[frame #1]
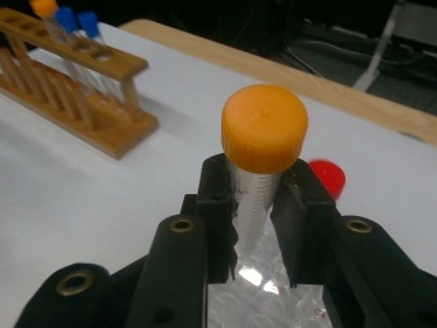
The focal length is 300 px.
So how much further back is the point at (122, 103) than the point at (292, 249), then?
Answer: 27.2 centimetres
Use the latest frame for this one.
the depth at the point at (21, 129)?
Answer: 35.0 centimetres
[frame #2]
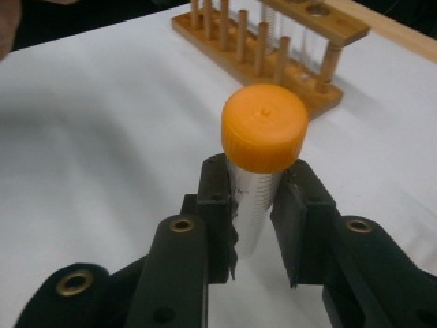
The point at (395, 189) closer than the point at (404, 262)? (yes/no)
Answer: no
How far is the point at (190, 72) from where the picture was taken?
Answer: 35.0 centimetres
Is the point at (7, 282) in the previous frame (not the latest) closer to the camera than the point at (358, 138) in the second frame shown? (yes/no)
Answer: yes
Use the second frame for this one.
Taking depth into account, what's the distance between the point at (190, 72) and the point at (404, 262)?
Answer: 32.7 centimetres
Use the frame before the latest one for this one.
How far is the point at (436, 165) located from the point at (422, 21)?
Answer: 139.1 centimetres
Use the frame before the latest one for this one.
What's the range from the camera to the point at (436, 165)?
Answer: 31.6 centimetres
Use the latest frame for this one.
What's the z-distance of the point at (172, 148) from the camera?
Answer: 27.6 centimetres
